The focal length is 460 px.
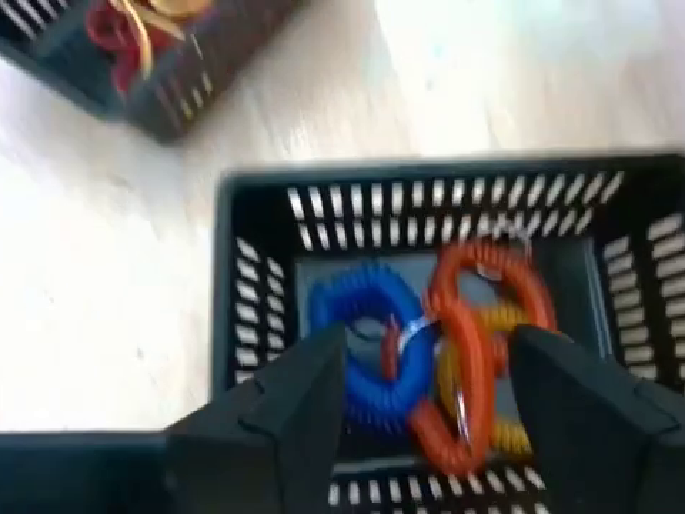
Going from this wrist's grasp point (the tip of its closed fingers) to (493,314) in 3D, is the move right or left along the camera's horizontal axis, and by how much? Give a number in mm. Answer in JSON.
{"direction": "right", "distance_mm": 37}

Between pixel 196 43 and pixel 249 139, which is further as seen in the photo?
pixel 249 139

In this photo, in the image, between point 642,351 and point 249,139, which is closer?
point 642,351

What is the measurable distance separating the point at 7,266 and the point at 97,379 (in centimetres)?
6.2

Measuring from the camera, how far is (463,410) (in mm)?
151

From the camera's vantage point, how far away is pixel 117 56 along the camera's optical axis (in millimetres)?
221

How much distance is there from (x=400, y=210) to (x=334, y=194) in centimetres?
2.5

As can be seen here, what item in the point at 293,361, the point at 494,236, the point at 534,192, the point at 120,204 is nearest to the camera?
the point at 293,361

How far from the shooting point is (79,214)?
0.203 meters

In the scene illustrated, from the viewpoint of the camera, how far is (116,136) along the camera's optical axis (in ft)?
0.700

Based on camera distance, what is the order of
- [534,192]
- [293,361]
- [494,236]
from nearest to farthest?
[293,361] → [534,192] → [494,236]

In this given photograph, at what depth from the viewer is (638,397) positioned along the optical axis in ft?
0.200

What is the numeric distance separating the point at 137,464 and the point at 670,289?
171 millimetres

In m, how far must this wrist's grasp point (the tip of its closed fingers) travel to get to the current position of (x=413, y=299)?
0.060

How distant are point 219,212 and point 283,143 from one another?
77 millimetres

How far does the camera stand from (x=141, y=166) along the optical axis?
208 mm

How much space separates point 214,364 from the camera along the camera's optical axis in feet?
0.421

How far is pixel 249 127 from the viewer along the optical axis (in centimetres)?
21.0

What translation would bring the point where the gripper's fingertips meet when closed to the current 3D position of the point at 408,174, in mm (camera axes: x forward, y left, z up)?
(36, -1, 45)

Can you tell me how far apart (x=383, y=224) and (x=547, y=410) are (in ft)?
0.334

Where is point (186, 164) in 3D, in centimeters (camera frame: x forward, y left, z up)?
(20.7, 6.7, 4.0)

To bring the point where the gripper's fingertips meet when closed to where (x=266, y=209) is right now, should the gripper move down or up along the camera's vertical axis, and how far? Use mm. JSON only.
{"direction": "up", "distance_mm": 35}

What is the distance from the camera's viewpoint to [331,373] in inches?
3.36

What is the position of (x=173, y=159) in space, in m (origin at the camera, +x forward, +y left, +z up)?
(0.208, 0.073, 0.043)

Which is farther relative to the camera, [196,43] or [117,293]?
[117,293]

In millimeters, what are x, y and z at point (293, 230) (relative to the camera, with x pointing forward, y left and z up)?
(172, 18, 10)

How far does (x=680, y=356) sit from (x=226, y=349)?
147mm
